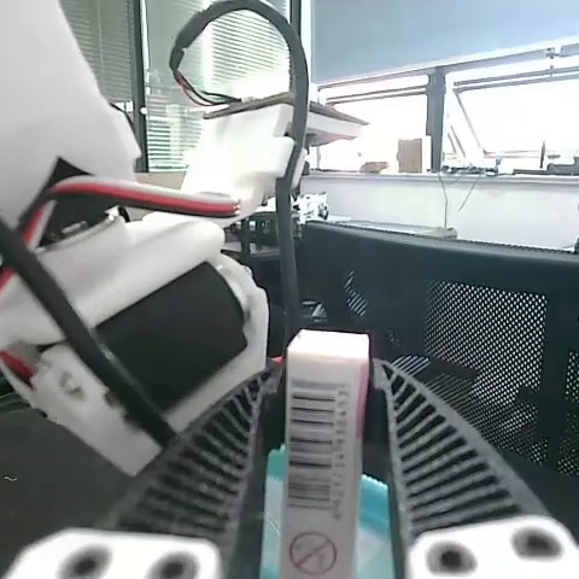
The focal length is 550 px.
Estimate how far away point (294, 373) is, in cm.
11.8
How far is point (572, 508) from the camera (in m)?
0.400
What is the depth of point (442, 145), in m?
3.223
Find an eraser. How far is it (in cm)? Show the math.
Location: (323, 458)
Endpoints: (286, 453), (360, 457)
Apparent span = √((360 - 286)² + (457 - 453)²) = 74 px
Real span ≈ 1.7 cm
Depth = focal length × real span / apparent span = 550 × 1.7 / 74 = 12.6 cm
